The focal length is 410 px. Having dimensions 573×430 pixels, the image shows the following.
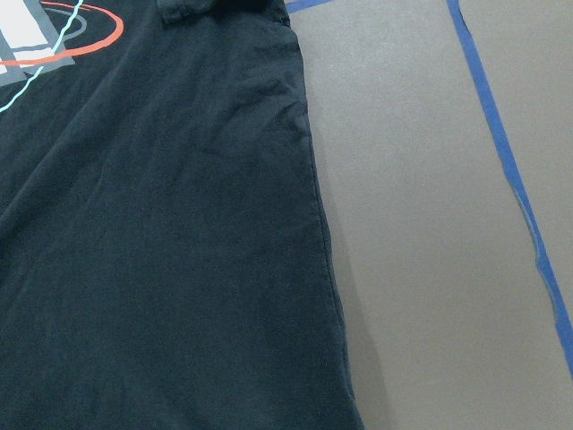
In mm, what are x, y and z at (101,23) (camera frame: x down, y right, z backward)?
(-178, -175, -388)

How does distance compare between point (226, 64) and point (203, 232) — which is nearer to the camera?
point (203, 232)

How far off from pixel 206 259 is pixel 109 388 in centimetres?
11.9

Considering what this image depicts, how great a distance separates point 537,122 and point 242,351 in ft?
0.90

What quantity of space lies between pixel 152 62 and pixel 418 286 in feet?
0.96

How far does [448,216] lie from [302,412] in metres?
0.17

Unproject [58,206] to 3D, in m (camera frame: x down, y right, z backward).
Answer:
(-0.006, -0.192, -0.347)

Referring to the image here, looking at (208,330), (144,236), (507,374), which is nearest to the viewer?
(507,374)

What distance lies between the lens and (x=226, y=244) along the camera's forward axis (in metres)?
0.32

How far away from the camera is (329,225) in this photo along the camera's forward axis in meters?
0.31

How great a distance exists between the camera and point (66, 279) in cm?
33.4

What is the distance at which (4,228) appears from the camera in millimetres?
349

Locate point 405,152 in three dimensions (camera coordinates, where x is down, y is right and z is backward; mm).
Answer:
(-47, 90, -316)

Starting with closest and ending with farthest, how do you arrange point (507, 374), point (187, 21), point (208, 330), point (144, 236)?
point (507, 374) → point (208, 330) → point (144, 236) → point (187, 21)

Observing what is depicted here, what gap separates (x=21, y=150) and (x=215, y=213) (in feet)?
0.63

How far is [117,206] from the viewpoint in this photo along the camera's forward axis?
34.3cm

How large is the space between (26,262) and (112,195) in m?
0.09

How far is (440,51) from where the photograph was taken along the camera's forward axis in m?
0.33

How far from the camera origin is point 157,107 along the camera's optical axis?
36.0cm

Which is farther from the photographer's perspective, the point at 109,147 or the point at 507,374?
the point at 109,147

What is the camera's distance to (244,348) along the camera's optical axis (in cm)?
30.0

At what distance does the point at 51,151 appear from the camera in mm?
356

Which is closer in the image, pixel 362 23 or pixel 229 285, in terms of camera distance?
pixel 229 285
